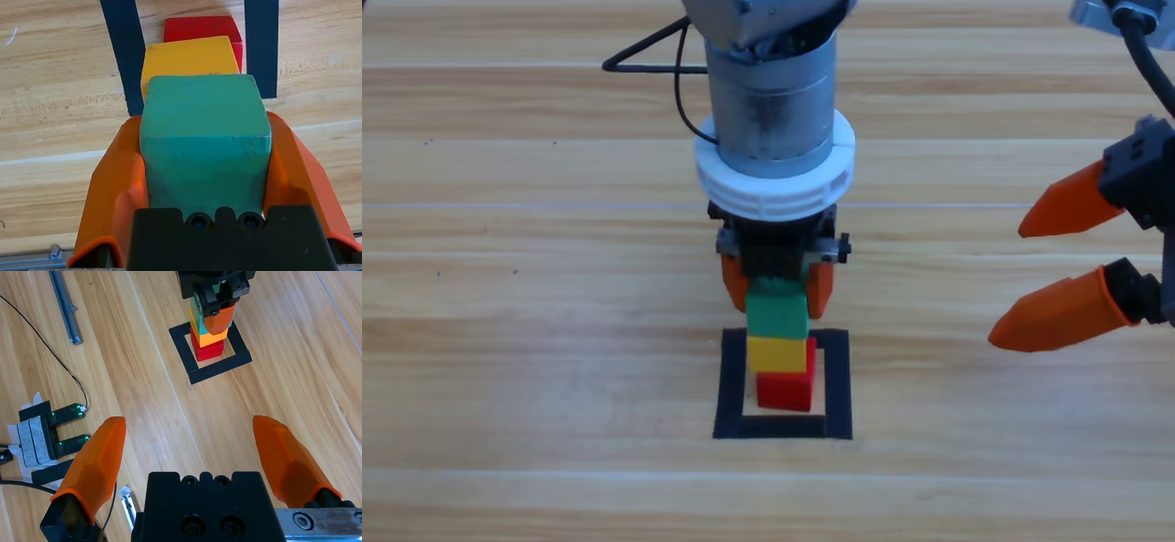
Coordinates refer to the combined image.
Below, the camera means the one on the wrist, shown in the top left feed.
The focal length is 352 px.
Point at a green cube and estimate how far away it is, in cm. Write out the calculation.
Location: (205, 131)
Edge pixels: (141, 148), (271, 144)
Size in the image = sqrt((271 - 141)^2 + (148 - 144)^2) = 130 px
Real size: about 4.1 cm
Depth = focal length * real size / size in the image = 352 * 4.1 / 130 = 11.1 cm
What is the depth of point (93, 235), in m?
0.087
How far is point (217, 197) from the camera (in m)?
0.120
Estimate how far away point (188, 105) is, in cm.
12.0
